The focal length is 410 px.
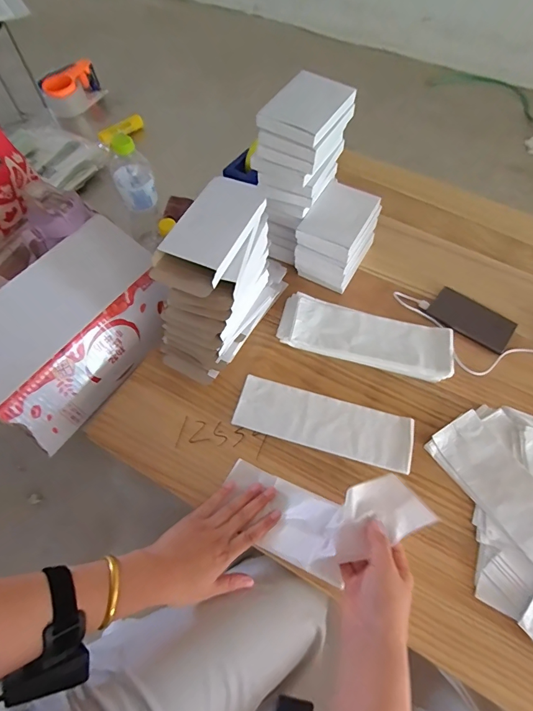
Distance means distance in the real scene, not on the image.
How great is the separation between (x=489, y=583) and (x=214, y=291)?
0.48m

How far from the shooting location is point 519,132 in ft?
5.75

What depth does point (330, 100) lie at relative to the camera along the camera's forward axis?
20.94 inches

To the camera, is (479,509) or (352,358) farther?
(352,358)

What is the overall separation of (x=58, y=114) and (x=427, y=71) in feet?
5.34

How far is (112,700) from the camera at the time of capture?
39.4 centimetres

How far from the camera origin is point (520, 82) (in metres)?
1.87

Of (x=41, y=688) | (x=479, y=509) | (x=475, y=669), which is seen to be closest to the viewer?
(x=41, y=688)

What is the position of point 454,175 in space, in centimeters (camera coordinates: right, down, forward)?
(76.6, -73.3, 166.6)

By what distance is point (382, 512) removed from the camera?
0.48m

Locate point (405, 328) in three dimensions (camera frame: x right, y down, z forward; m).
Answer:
(0.220, -0.043, 0.645)

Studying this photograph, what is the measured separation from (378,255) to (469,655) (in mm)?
576

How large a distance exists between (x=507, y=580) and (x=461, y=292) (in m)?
0.43

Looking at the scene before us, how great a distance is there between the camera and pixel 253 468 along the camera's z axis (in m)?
0.56

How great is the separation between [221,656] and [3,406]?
42.8cm

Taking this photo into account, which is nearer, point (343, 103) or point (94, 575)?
point (94, 575)

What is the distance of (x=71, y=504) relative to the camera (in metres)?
1.04

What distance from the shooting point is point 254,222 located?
21.08 inches

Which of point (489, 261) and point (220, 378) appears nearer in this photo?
point (220, 378)

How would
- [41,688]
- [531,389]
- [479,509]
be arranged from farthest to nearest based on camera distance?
1. [531,389]
2. [479,509]
3. [41,688]

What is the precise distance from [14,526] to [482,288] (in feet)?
3.94

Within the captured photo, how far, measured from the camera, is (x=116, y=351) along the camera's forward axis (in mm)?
668

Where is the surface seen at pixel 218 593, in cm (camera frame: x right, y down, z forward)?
(-5.6, 27.8, 47.7)
